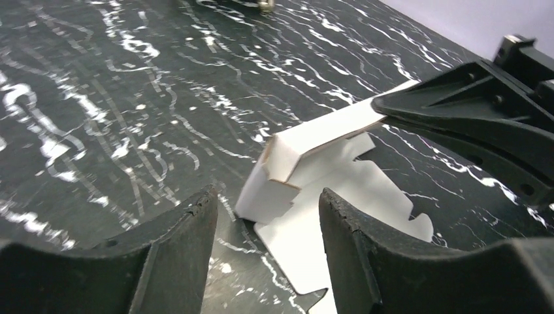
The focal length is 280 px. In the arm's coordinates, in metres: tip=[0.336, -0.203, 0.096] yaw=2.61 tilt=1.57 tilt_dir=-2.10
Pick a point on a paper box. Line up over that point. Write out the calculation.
Paper box: pixel (313, 176)
Where the gripper would land: (239, 252)
Gap right in the picture ≈ 0.066 m
Gap up in the picture ≈ 0.079 m
Picture right, in the arm's axes = (cos(yaw), sin(yaw)) = (cos(2.61), sin(2.61)) = (-0.862, 0.507)
Picture up, in the arm's axes = (-sin(yaw), cos(yaw)) = (-0.507, -0.862)
Move = gap right * picture right + gap up * picture up = 0.066 * (-0.862, 0.507) + 0.079 * (-0.507, -0.862) = (-0.097, -0.035) m
New position = tip + move = (0.336, -0.203) + (-0.097, -0.035) = (0.239, -0.238) m
Distance to move = sqrt((-0.097)^2 + (-0.035)^2) = 0.103 m
Lined up already (within 0.02 m)? 0.103 >= 0.02, so no
